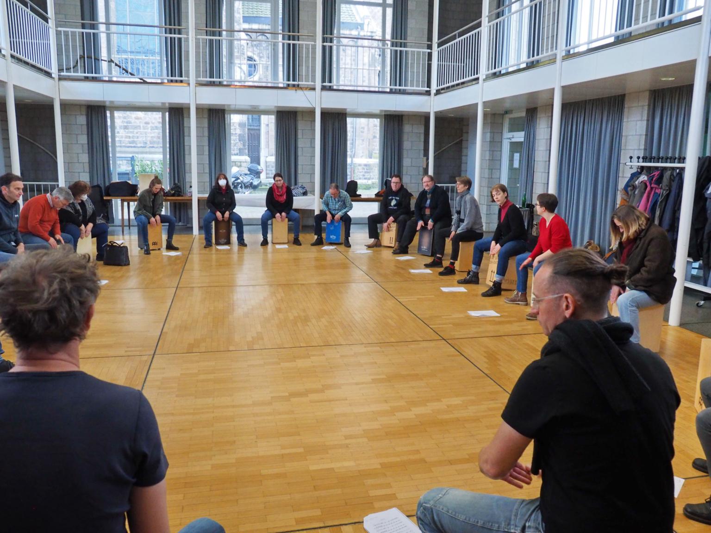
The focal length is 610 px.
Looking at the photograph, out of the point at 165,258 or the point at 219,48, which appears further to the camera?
the point at 219,48

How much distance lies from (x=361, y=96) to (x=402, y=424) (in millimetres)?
9403

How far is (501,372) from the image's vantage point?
14.0ft

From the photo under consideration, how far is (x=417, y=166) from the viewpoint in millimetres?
13945

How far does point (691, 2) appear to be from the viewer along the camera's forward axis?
22.9 feet

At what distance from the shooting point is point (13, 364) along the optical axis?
13.2 feet

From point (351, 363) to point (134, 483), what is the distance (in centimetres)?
313

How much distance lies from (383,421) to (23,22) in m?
9.03

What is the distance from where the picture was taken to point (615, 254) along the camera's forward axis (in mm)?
5215

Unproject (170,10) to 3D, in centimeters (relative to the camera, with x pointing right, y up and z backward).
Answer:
(-375, 518, -1243)

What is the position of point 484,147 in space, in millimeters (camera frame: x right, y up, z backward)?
(2600, 2395, -12352)

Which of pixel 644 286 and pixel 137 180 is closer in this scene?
pixel 644 286

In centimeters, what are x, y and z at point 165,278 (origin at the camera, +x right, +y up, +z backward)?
(-226, -14, -733)

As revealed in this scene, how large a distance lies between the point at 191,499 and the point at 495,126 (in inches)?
429

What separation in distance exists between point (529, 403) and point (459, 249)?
659 cm

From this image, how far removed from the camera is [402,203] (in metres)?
9.72

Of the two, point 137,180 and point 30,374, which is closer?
point 30,374

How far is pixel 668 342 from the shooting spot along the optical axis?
4957 millimetres

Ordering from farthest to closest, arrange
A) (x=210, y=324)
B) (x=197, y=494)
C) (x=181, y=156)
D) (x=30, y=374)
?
(x=181, y=156) > (x=210, y=324) > (x=197, y=494) > (x=30, y=374)

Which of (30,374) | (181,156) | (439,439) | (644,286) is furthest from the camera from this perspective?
(181,156)

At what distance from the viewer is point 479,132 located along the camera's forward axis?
374 inches

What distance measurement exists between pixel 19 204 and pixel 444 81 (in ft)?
27.5

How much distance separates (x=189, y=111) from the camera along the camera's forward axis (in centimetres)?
1262
